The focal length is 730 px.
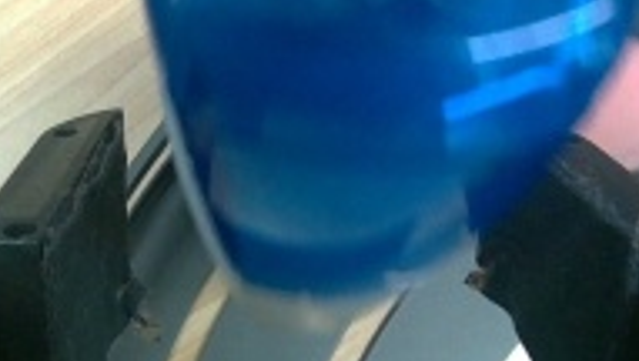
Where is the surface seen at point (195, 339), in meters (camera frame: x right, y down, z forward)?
(-0.034, 0.043, 0.197)

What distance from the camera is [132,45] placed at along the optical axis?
211 millimetres

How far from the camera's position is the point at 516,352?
208 millimetres

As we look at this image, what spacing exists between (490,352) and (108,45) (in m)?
0.140

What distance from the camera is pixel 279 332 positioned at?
20.0cm

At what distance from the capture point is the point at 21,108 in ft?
0.669

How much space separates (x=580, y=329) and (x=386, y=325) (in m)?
0.120

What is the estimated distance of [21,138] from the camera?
0.665 ft

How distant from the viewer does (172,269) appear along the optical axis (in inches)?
7.84

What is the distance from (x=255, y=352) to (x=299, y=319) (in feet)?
0.049

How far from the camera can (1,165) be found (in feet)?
0.659

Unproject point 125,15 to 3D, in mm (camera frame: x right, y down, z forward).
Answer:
(-59, -50, 213)

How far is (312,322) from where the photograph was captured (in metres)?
0.202

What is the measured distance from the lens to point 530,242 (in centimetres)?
9.8

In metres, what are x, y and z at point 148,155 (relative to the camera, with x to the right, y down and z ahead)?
(-0.049, -0.007, 0.203)
